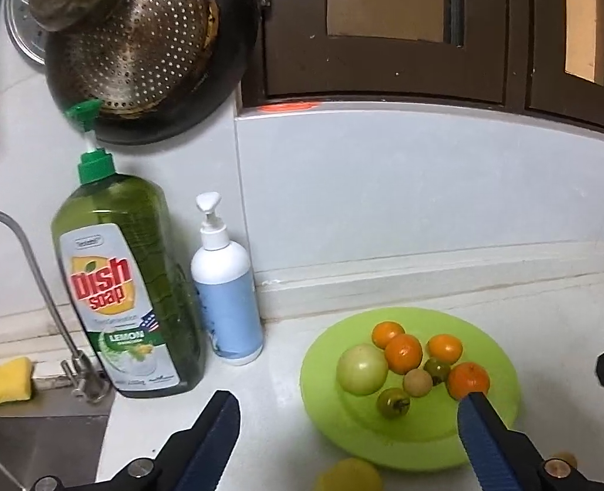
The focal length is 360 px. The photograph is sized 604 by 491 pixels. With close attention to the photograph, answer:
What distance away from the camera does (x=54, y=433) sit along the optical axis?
31.5 centimetres

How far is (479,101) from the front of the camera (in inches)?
17.59

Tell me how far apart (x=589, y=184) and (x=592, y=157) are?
0.152ft

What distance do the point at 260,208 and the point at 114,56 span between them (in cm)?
23.5

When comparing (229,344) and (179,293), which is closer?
(179,293)

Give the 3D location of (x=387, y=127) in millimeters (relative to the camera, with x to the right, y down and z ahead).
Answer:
(92, -135, 384)

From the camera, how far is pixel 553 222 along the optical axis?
1.525 feet

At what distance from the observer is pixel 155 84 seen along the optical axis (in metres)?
0.295

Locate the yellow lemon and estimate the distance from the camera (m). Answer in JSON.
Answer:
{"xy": [348, 489], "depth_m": 0.201}

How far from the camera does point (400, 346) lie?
0.334 m

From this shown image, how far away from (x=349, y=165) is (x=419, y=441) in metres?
0.294

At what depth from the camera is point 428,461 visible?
0.770 feet

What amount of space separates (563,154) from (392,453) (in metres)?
0.467

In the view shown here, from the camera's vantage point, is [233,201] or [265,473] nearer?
[265,473]

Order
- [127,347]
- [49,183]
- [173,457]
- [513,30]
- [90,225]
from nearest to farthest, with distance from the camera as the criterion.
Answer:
[173,457] < [90,225] < [127,347] < [49,183] < [513,30]

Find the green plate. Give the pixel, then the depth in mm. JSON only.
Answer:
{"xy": [500, 373], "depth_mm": 309}

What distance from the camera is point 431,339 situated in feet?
1.159

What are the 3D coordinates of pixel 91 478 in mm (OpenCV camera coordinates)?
(-219, 213, 255)

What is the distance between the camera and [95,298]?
27.9 cm
